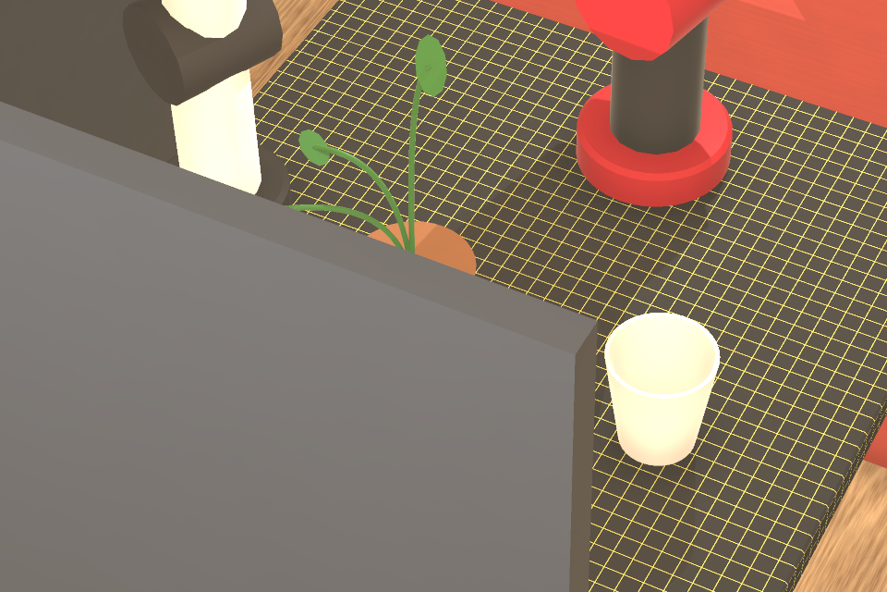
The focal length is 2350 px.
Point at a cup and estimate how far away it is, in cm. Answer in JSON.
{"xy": [661, 369], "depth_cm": 162.8}
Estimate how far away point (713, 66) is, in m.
2.218
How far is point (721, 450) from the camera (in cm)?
162.5
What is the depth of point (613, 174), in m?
1.777
